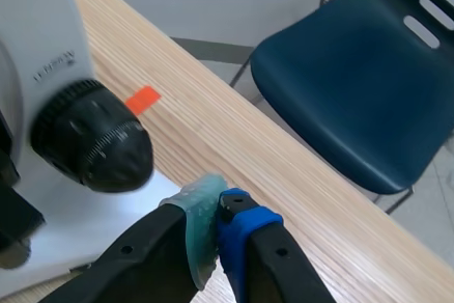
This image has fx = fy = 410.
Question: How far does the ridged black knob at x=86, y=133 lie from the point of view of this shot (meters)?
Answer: 0.211 meters

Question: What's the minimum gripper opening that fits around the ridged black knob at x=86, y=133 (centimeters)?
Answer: 6.5 centimeters

